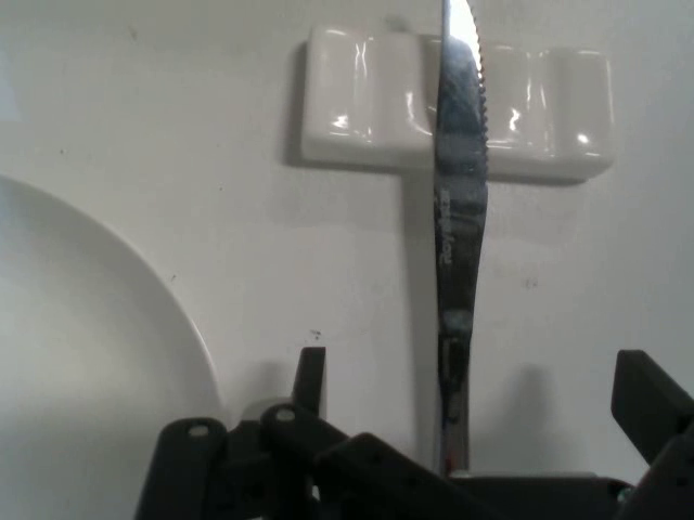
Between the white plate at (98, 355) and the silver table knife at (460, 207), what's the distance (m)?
0.119m
